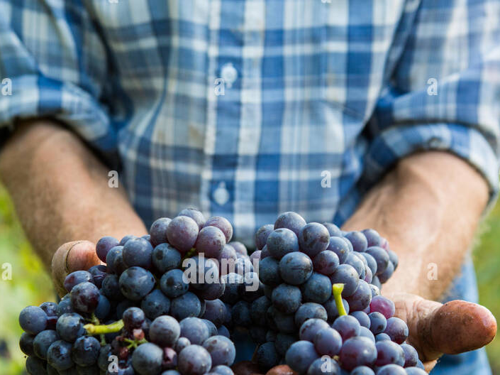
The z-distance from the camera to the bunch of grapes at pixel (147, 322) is 0.681 m.
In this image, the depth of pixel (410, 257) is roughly 0.842 m.
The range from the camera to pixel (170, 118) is 0.922 m.
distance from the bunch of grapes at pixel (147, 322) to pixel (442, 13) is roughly 0.437 m
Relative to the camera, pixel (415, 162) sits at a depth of 0.922 m.
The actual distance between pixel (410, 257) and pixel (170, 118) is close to 0.246 m.
